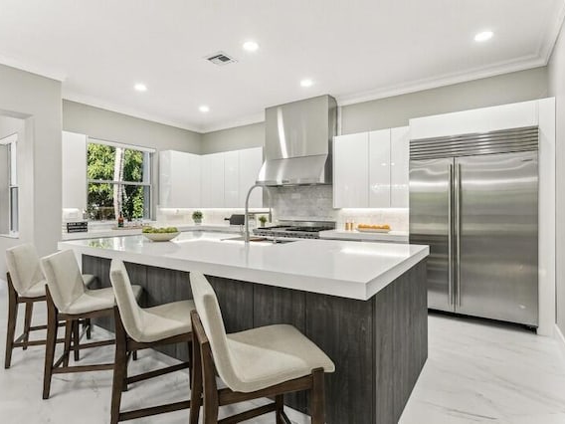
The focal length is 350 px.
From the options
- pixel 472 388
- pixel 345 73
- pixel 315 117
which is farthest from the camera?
pixel 315 117

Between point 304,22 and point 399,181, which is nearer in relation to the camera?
point 304,22

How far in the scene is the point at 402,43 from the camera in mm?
3473

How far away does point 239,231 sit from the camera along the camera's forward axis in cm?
583

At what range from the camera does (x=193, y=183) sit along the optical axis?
21.3 feet

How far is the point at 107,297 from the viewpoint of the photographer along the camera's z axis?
2321 millimetres

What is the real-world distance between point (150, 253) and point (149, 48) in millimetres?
2388

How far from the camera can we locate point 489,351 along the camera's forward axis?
2959 millimetres

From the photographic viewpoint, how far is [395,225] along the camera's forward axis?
4.82 meters

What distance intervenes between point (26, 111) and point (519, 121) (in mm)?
5232

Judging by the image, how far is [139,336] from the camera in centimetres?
170

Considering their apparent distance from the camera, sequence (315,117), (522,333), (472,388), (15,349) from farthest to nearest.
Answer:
(315,117) > (522,333) > (15,349) > (472,388)

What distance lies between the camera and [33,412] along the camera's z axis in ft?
6.59

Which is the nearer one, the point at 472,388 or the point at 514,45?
the point at 472,388

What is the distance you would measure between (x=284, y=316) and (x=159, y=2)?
103 inches

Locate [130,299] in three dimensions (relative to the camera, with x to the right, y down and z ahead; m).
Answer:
(-0.73, 0.42, 1.65)

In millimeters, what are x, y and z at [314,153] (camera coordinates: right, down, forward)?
(469, -849, 5072)

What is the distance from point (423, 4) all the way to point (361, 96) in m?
2.15

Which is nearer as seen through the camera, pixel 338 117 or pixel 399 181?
pixel 399 181

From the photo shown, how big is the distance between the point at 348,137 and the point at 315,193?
1.08 m

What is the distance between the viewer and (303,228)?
5.30 m

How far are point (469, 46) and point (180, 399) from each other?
4.06 meters

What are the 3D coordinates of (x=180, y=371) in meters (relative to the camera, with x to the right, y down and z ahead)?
(-0.74, 1.15, 2.50)
